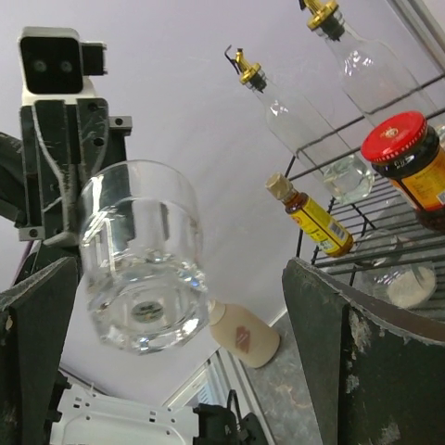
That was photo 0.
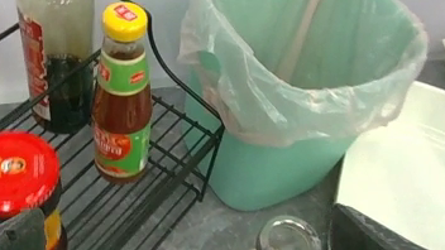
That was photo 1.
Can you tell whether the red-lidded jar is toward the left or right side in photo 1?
left

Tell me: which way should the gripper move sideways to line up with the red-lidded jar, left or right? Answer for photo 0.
right

